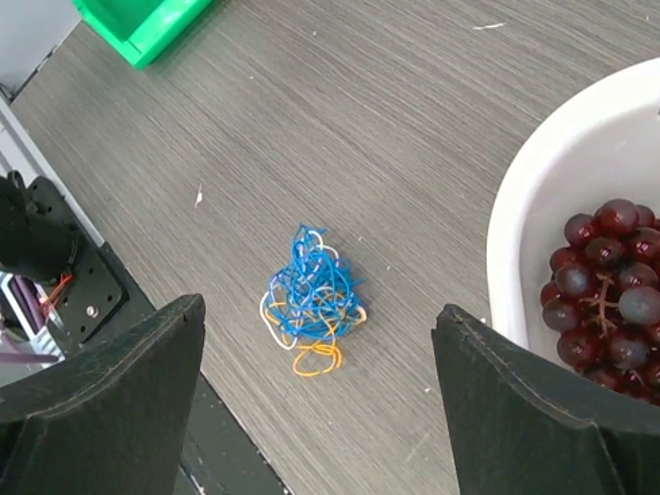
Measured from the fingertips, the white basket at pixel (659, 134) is 0.21 metres away.
